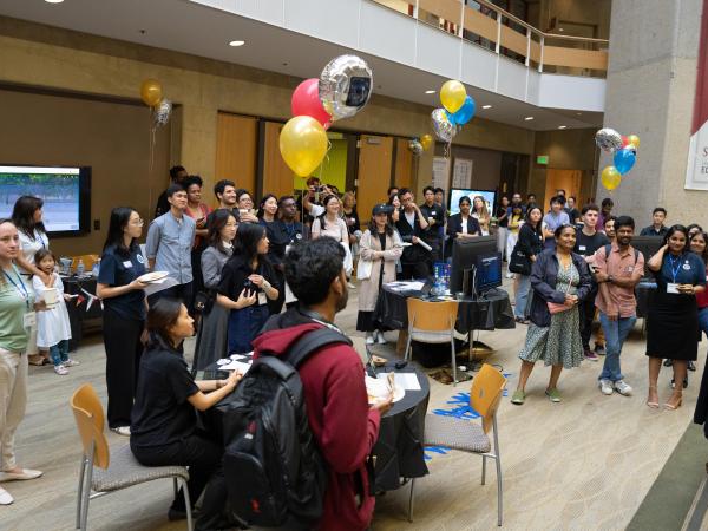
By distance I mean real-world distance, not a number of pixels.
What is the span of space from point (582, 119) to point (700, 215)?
15.4 ft

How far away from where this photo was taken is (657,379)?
242 inches

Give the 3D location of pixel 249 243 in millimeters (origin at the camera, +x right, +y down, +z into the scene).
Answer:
(-739, -155, 4625)

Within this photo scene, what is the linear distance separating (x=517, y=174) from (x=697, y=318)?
48.4 feet

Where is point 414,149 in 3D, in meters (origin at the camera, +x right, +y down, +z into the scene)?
(1.37, -2.62, 14.54)

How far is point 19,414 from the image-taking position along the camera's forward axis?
381 centimetres

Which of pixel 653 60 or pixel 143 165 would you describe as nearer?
pixel 143 165

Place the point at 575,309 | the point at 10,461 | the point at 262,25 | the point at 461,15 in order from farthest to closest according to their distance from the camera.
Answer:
the point at 461,15
the point at 262,25
the point at 575,309
the point at 10,461

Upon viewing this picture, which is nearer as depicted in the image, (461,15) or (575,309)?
(575,309)

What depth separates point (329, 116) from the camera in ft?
19.8

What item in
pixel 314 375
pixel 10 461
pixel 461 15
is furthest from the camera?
pixel 461 15

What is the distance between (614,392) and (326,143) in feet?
11.6

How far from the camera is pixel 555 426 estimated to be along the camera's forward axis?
514 cm

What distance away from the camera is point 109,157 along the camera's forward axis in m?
9.20

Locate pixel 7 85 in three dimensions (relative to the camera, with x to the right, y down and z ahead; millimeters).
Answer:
(-4153, -2160, 7919)

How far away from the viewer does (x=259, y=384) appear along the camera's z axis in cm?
193

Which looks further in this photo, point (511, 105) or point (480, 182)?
point (480, 182)

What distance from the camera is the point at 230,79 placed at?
1035cm

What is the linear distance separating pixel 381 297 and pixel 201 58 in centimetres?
533

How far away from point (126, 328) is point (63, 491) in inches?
43.6

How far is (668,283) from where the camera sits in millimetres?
5326

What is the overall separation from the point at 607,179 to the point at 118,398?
9117 millimetres

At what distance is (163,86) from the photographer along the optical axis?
370 inches
